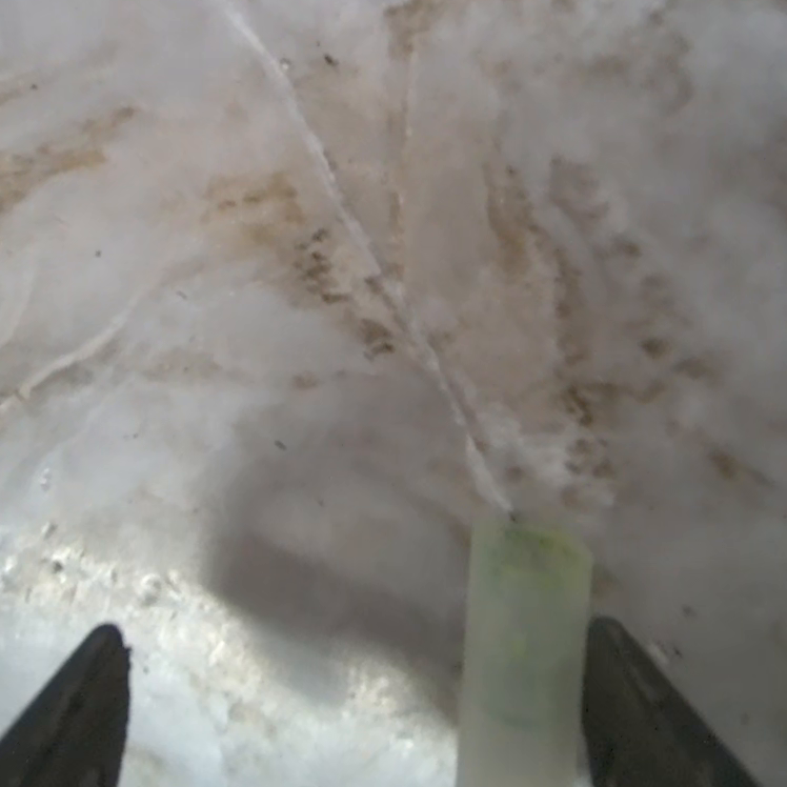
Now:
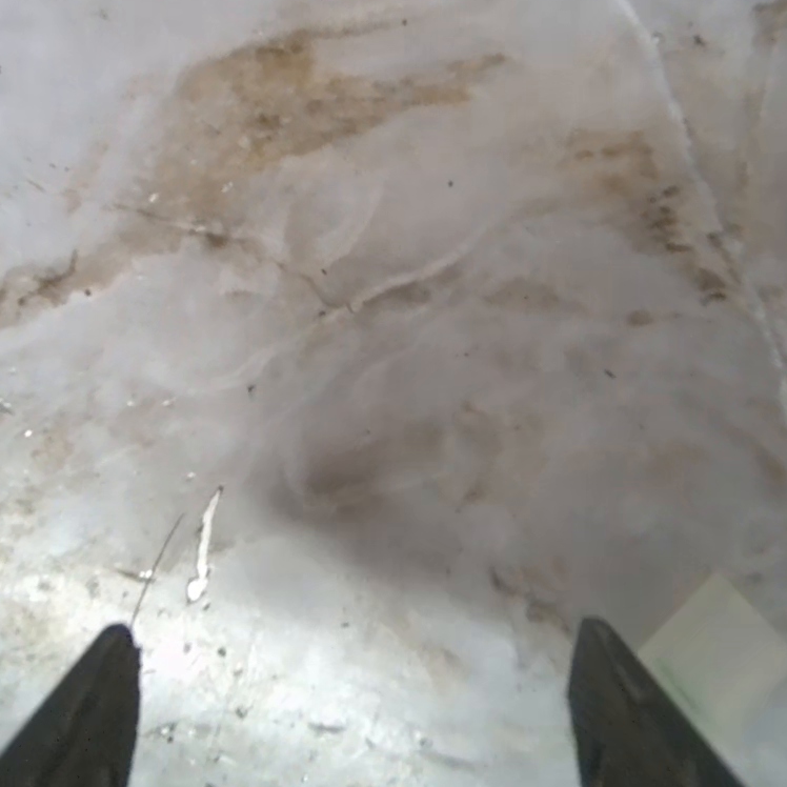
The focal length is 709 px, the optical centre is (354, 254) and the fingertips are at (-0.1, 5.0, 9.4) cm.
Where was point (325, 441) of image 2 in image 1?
[13, 537]
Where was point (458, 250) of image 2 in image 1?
[113, 325]
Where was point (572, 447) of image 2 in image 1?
[252, 529]
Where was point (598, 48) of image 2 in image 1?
[226, 85]
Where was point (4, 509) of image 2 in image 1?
out of view
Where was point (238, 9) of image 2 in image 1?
out of view
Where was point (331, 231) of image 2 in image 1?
out of view
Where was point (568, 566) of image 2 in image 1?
[263, 661]
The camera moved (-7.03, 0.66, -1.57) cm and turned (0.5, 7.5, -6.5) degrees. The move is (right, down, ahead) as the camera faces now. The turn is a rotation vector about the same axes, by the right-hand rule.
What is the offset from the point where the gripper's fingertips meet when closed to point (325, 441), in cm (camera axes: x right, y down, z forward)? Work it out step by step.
In image 1: (13, 537)
Lens distortion: small
Without the rotation = (13, 537) rotated by (-0.5, -7.5, 6.5) degrees = (-145, 518)
Disparity in x = -145 - 325 = -470 px
Pixels from centre = -145 - 354 = -499 px
Depth = (focal length * move right - pixels from centre * move ahead) / disparity = (709 * (-7.03) - (-499) * (-1.57)) / (-470) = (-4984.27 - 783.43) / (-470) = -5767.7 / (-470) = 12.3 cm
Right of the camera: about -0.5 cm
Down from the camera: about 3.0 cm
Offset = (right, down, depth) - fingertips = (-0.5, 3.0, 12.3) - (-0.1, 5.0, 9.4) = (-0.4, -2.0, 2.9) cm
Would closing now pinch that exact spot? no
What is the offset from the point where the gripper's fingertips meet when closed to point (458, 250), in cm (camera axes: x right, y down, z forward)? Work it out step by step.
In image 1: (113, 325)
Lens distortion: small
Without the rotation = (113, 325) rotated by (-0.5, -7.5, 6.5) degrees = (-3, 301)
Disparity in x = -3 - 458 = -461 px
Pixels from centre = -3 - 354 = -357 px
Depth = (focal length * move right - pixels from centre * move ahead) / disparity = (709 * (-7.03) - (-357) * (-1.57)) / (-461) = (-4984.27 - 560.49) / (-461) = -5544.76 / (-461) = 12.0 cm
Right of the camera = (x - centre x) * depth / focal length = (458 - 354) * 12.0 / 709 = 1.8 cm
Down from the camera = (y - centre y) * depth / focal length = (250 - 254) * 12.0 / 709 = -0.1 cm
Offset = (right, down, depth) - fingertips = (1.8, -0.1, 12.0) - (-0.1, 5.0, 9.4) = (1.9, -5.1, 2.6) cm
Would closing now pinch that exact spot? no
